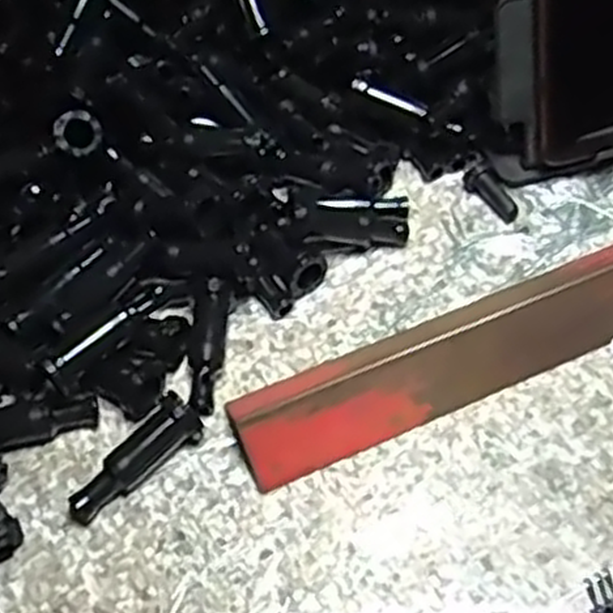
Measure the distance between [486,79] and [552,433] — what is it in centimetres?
18.9

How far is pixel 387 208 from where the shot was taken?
490 millimetres

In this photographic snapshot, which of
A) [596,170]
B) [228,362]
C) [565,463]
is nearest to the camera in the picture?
[565,463]

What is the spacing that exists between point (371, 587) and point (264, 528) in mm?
53

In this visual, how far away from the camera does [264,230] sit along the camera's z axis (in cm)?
47.9

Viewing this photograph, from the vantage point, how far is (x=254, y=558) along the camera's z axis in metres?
0.399

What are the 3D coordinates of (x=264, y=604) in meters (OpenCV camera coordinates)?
(-0.017, 0.124, 0.388)

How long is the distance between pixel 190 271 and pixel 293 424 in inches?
4.01

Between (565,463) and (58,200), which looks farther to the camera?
(58,200)

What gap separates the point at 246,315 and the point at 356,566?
0.142m

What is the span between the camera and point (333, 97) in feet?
1.668

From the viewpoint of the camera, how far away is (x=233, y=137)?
0.501m

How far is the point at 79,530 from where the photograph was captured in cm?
41.2

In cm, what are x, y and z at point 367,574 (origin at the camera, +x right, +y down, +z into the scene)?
(2.6, 11.3, 39.1)

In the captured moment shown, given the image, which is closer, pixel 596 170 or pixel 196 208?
pixel 196 208

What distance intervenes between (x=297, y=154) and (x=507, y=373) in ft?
0.556

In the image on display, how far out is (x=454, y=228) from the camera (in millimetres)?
495

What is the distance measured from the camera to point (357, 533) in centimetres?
40.1

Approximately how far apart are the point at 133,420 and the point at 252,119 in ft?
0.591

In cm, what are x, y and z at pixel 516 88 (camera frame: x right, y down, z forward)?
(11.1, -11.5, 46.9)

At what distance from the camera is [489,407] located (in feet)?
1.416

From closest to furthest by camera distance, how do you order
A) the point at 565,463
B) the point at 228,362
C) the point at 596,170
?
1. the point at 565,463
2. the point at 228,362
3. the point at 596,170
